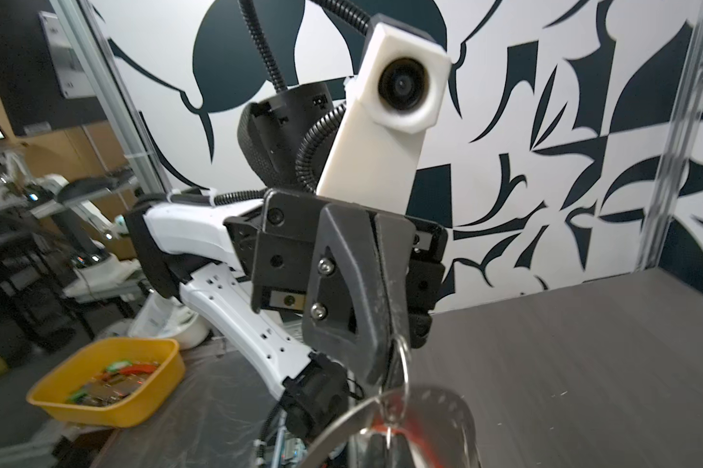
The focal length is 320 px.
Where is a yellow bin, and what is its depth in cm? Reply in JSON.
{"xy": [105, 352], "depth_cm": 69.5}
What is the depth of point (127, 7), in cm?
49.0
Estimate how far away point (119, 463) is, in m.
0.525
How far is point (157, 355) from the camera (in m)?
0.679
